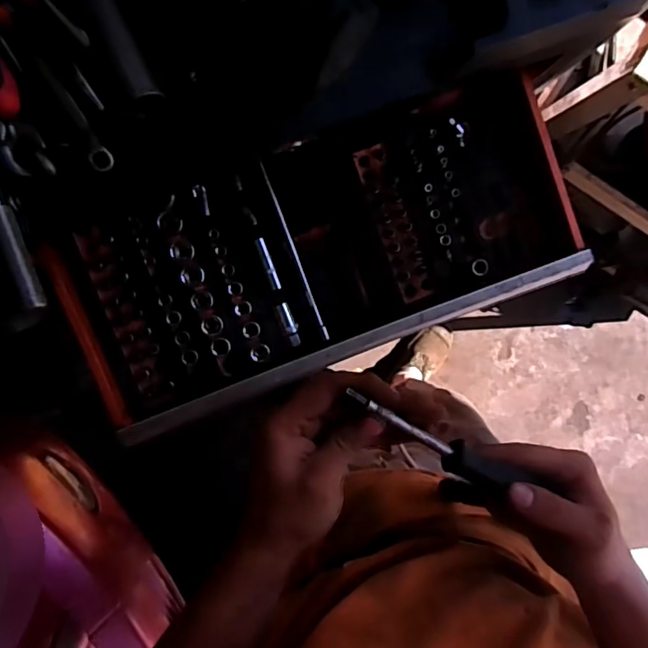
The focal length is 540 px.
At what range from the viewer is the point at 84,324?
2.011ft

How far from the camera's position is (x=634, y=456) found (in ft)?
4.57

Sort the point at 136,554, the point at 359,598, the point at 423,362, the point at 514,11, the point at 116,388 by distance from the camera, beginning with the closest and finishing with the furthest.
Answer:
1. the point at 359,598
2. the point at 514,11
3. the point at 116,388
4. the point at 136,554
5. the point at 423,362

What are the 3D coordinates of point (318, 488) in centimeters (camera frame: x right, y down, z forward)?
(-0.3, 9.6, 31.5)

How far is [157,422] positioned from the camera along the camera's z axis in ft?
2.01

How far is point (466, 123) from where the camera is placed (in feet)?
2.09

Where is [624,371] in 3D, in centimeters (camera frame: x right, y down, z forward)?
(76.4, 12.2, 136.5)

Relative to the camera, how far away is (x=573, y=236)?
2.048ft

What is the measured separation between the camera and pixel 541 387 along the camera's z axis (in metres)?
1.37

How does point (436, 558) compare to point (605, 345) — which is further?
point (605, 345)

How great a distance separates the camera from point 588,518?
344 millimetres

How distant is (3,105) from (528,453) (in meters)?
0.47

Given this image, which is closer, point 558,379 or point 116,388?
point 116,388

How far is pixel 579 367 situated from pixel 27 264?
1295 millimetres

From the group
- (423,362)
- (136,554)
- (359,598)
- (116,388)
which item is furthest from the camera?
(423,362)

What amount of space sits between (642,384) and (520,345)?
0.33m

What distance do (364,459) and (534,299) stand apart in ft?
2.73

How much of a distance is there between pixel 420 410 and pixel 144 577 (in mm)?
652

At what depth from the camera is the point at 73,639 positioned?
2.102 ft

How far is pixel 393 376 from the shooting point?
1.30 m

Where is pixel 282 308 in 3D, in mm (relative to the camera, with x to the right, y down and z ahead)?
(-50, -18, 644)

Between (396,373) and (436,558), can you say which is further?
(396,373)

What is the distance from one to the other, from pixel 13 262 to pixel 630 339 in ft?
4.53
